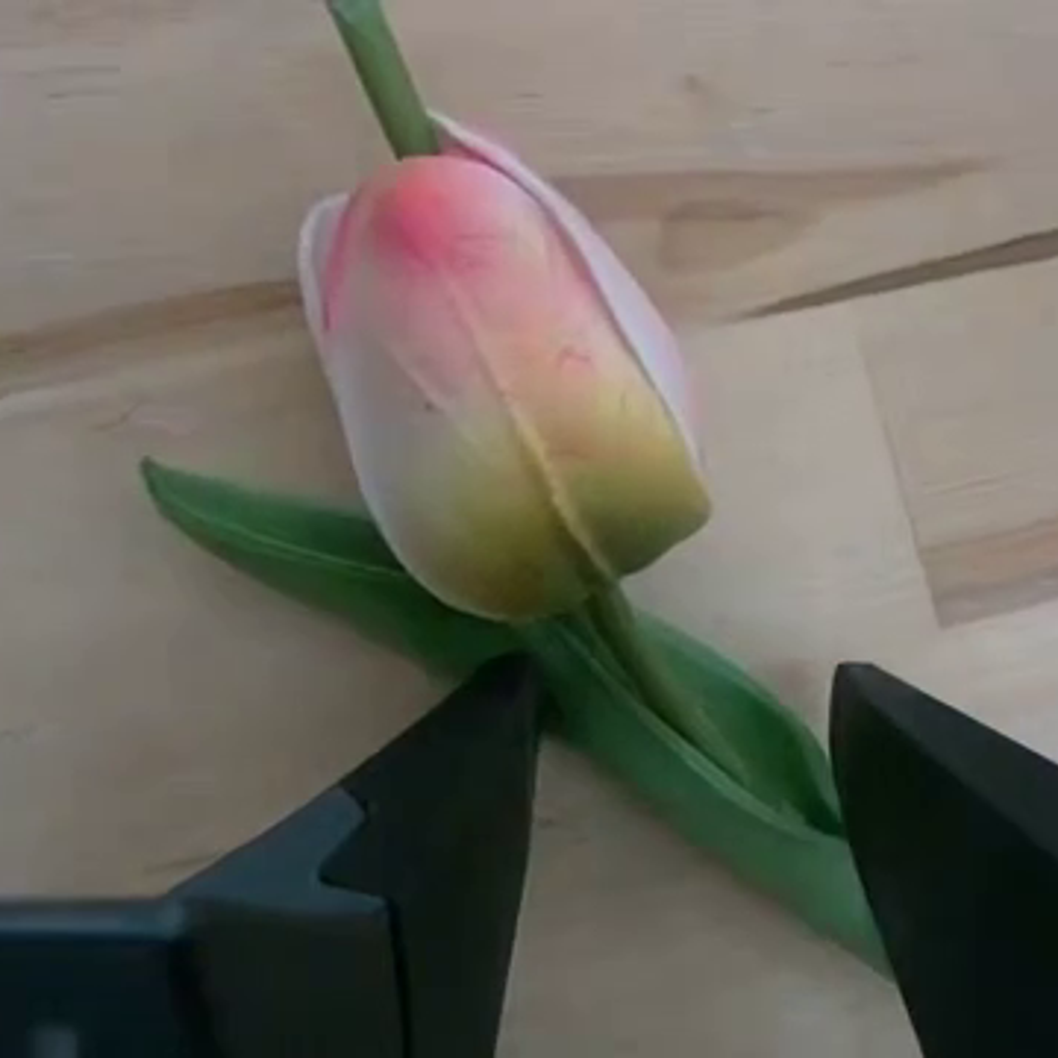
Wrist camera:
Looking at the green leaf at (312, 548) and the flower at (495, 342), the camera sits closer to the flower.
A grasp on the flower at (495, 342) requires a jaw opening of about 3.2 cm.
